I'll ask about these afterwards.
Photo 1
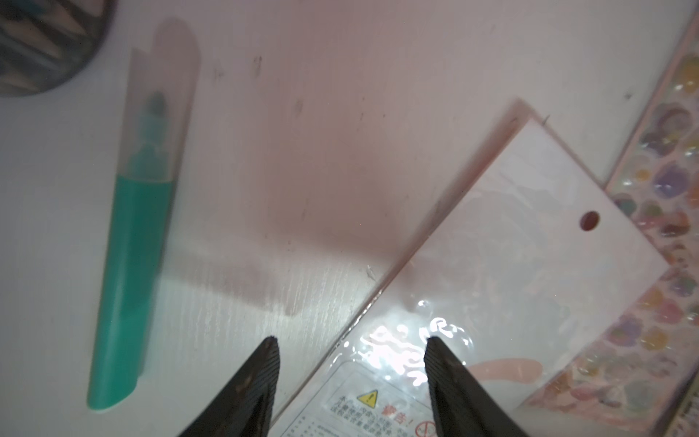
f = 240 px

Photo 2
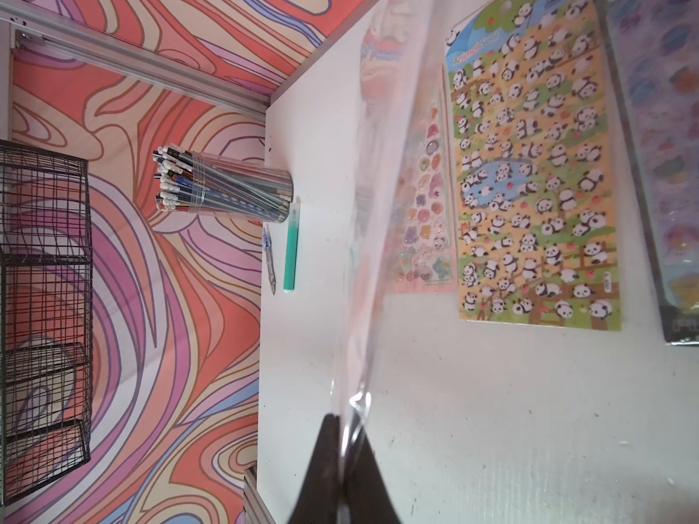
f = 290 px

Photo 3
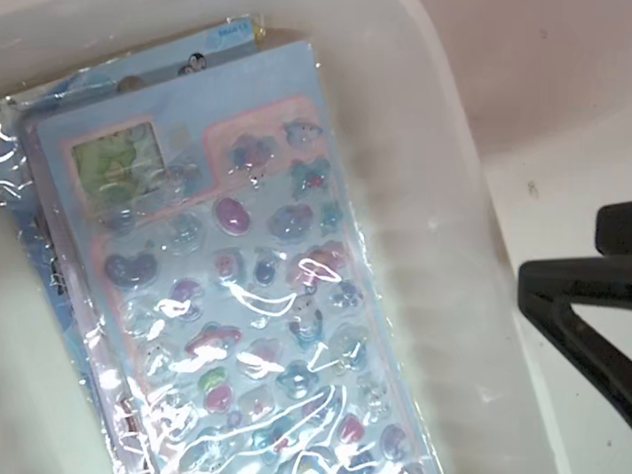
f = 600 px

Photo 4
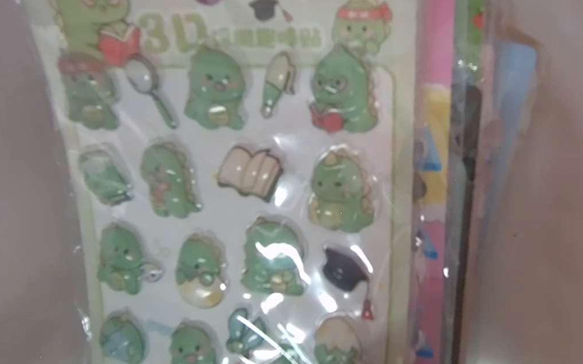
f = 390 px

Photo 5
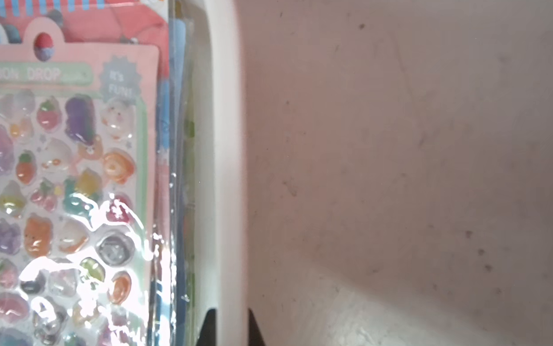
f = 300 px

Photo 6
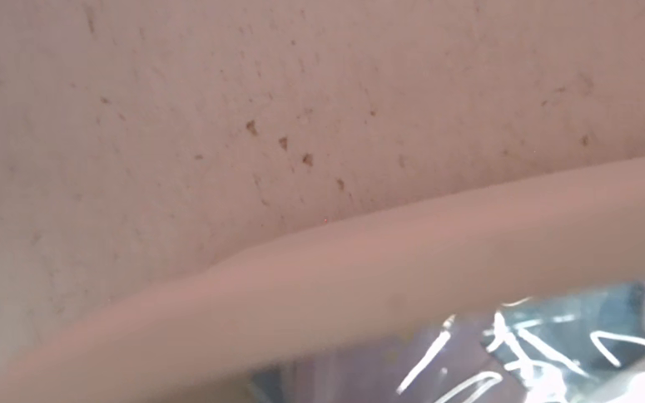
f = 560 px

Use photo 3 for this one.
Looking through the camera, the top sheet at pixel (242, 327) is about 211mm away.
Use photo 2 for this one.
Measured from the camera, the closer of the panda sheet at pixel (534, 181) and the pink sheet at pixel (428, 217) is the panda sheet.
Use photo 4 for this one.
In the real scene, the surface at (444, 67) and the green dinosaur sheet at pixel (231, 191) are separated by 61mm, point to point.
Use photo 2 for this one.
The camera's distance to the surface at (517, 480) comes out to 208mm.
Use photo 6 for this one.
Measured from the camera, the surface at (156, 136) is 97mm away.
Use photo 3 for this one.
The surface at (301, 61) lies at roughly 212mm from the camera.
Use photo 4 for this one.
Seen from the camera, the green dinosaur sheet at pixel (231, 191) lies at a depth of 106mm.
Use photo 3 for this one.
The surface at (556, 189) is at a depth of 287mm.
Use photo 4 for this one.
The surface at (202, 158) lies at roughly 108mm from the camera.
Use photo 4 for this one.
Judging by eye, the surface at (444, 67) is 84mm from the camera.
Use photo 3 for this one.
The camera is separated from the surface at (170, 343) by 201mm.
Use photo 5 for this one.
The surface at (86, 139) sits 103mm from the camera.
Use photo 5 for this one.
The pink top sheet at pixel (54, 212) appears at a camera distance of 109mm.
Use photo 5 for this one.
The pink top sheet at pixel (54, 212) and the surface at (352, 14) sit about 142mm from each other.
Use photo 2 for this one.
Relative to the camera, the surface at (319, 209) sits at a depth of 419mm.
